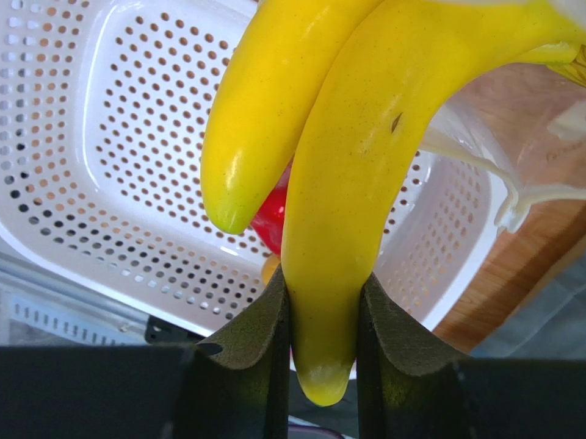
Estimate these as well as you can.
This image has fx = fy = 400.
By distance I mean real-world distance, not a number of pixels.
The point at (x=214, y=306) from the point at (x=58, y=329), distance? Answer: Straight line: 0.26m.
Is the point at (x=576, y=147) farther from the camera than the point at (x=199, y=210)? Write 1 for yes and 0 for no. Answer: 0
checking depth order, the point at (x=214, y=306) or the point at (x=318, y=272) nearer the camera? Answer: The point at (x=318, y=272) is closer to the camera.
